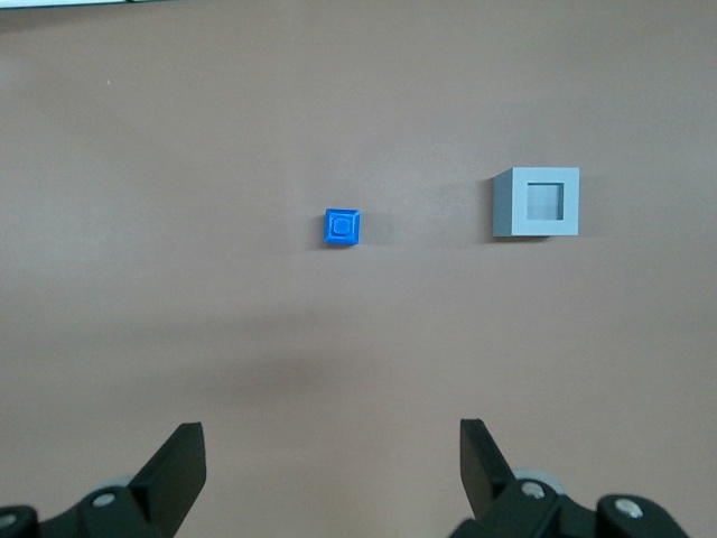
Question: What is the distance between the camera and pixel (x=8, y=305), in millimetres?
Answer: 641mm

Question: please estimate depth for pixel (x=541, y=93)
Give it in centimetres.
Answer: 64.8cm

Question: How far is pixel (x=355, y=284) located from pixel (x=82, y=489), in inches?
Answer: 20.6in

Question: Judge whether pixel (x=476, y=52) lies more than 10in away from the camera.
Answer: Yep

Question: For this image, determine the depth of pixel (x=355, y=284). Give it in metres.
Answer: 0.652m

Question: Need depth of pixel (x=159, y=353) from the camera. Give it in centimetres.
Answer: 64.9cm

